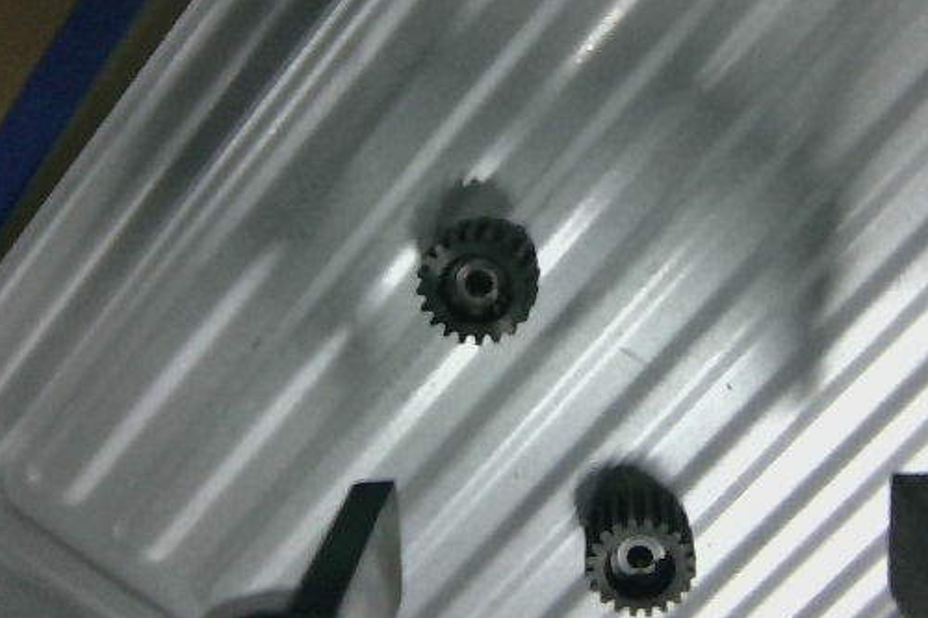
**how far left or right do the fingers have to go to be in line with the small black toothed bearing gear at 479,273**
Something like 2.9 cm to the left.

